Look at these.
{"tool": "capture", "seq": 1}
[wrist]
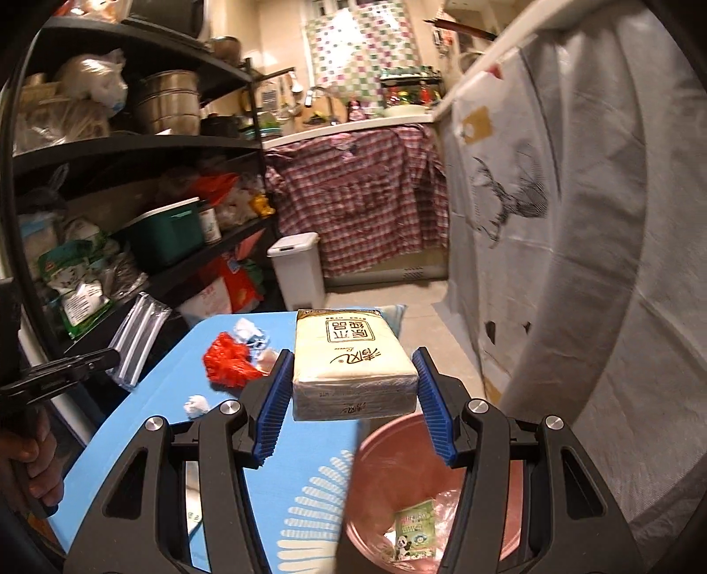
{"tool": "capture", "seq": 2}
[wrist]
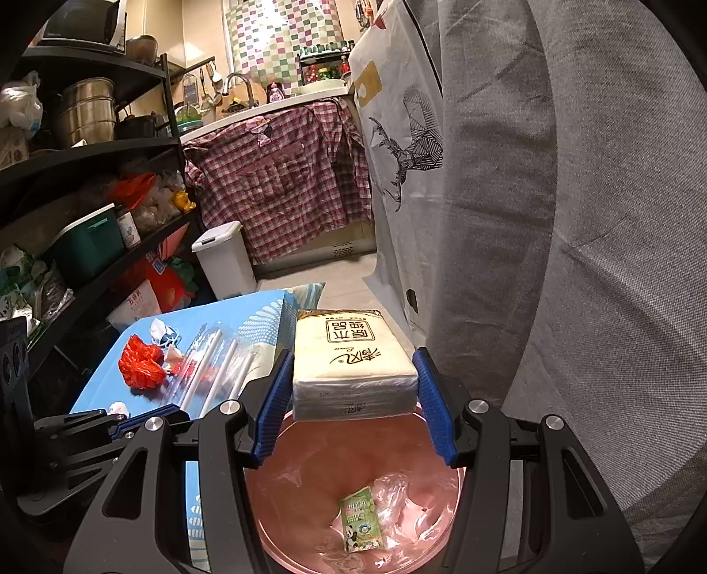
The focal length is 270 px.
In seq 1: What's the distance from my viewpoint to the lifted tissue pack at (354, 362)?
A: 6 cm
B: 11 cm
B
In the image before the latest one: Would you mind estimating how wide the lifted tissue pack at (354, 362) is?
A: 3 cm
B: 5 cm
B
